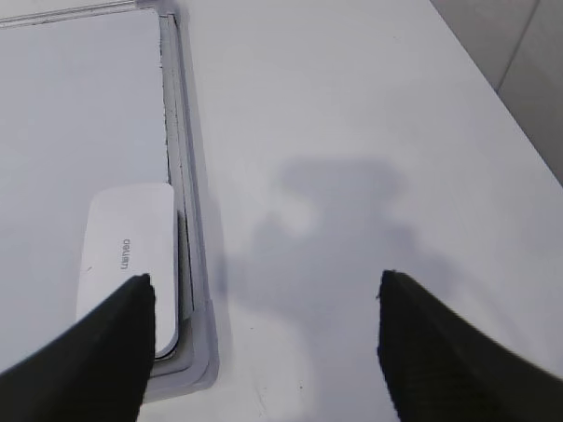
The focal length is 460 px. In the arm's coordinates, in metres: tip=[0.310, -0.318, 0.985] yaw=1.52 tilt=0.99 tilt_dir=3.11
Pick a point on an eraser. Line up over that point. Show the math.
Eraser: at (127, 252)
Going straight down, the gripper lands at: (270, 415)
Offset right in the picture ≈ -0.094 m
Offset up in the picture ≈ 0.096 m
Picture right, in the arm's axes = (cos(yaw), sin(yaw)) = (cos(1.52), sin(1.52)) = (0.051, 0.999)
Picture up, in the arm's axes = (-sin(yaw), cos(yaw)) = (-0.999, 0.051)
Move = offset right × picture right + offset up × picture up = -0.094 × (0.051, 0.999) + 0.096 × (-0.999, 0.051) = (-0.101, -0.089) m
Goal = tip + move = (0.310, -0.318) + (-0.101, -0.089) = (0.209, -0.407) m
Distance to move = √((-0.101)² + (-0.089)²) = 0.135 m
Lined up before moving (within 0.02 m)? 0.135 ≥ 0.02, so no
